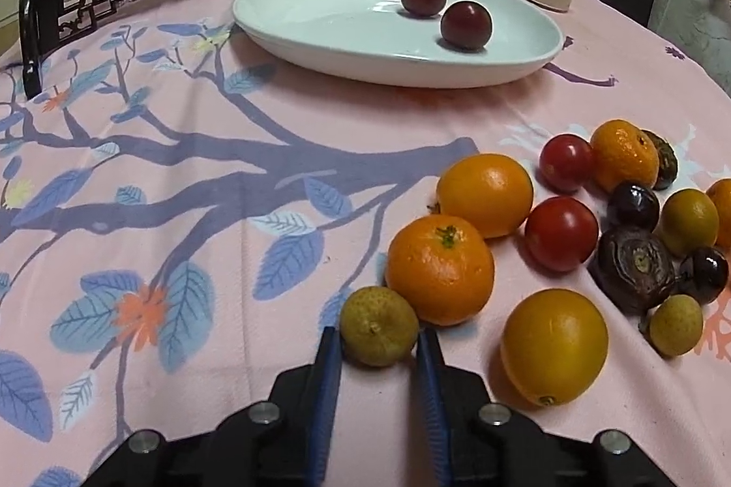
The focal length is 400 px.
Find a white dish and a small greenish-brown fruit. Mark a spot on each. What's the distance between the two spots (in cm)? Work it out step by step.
White dish: at (312, 18), depth ≈ 30.0 cm
Small greenish-brown fruit: at (379, 326), depth ≈ 11.7 cm
Difference across the image ≈ 21.7 cm
Depth difference = 30.0 − 11.7 = 18.3 cm
Total distance = √(difference across the image² + depth difference²) = √(21.7² + 18.3²) = 28.4 cm
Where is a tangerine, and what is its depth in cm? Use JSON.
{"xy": [441, 270], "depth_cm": 12.1}
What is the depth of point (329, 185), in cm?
17.8
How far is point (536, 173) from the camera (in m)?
0.20
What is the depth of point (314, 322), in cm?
13.5
